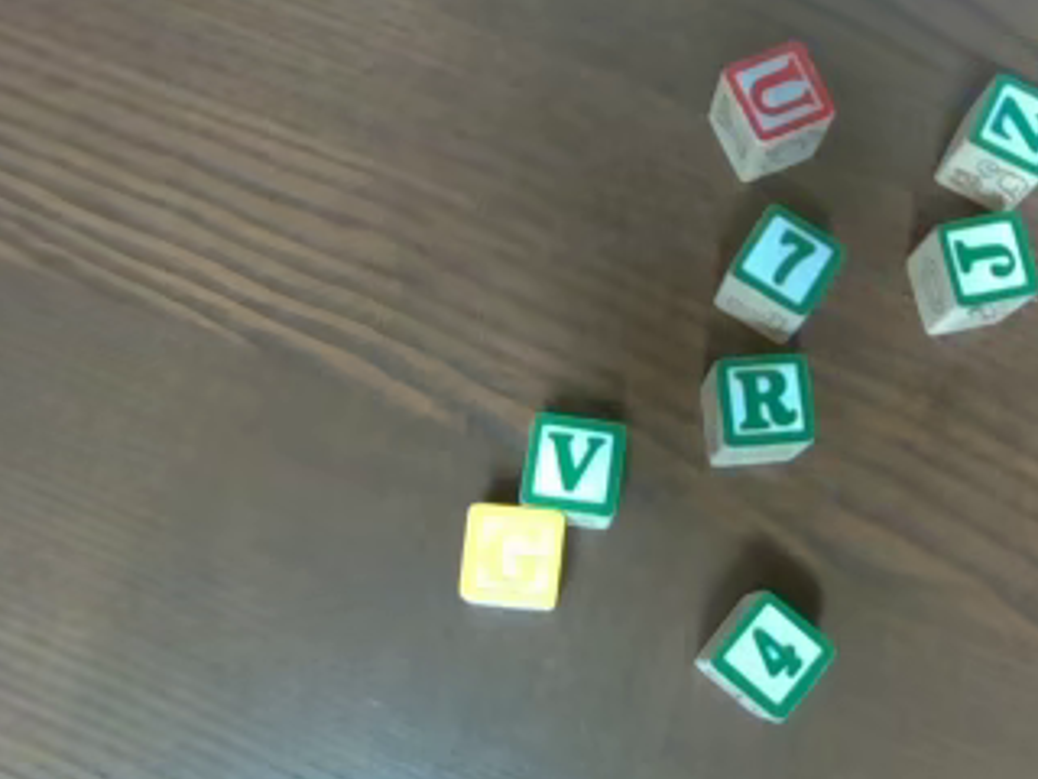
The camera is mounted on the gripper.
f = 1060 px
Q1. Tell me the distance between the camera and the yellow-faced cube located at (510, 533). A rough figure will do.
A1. It's roughly 33cm from the lens.

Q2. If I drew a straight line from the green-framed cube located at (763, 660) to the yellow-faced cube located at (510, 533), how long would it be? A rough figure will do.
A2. approx 9cm

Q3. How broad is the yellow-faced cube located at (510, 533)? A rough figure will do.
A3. It measures about 3cm.

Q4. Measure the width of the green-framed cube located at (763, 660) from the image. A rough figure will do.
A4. I'd put it at 3cm.

